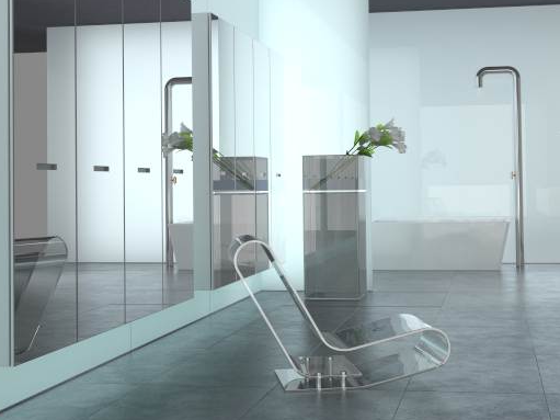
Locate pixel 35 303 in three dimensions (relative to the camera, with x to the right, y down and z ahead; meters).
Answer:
(-1.18, 0.45, 4.80)

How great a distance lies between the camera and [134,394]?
566cm

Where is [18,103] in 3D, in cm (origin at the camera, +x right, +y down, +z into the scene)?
(-123, -50, 461)

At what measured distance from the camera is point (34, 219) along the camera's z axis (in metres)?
4.78

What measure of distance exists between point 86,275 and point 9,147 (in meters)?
1.04

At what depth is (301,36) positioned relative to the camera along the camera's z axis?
1083cm

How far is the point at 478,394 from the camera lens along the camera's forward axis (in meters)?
5.46

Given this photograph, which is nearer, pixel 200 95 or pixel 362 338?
pixel 362 338

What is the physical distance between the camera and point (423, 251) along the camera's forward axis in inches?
521

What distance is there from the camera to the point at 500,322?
8.19m

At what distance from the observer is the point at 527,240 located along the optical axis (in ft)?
46.2

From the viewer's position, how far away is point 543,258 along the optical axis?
14042 mm

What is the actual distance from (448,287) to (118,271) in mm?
5938

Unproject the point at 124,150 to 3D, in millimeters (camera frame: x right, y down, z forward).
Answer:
(-941, -361, 5919)

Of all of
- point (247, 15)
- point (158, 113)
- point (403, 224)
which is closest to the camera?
point (158, 113)

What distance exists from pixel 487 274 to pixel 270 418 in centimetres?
798

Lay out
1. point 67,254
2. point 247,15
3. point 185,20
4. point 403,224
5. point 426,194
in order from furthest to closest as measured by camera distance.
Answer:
point 426,194 → point 403,224 → point 247,15 → point 185,20 → point 67,254

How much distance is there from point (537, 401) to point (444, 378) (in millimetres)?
772

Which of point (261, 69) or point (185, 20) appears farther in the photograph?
point (261, 69)

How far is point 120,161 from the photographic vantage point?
5849 mm

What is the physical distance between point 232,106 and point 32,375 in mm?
3427

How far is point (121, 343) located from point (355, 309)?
2944mm

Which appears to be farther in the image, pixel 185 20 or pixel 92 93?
pixel 185 20
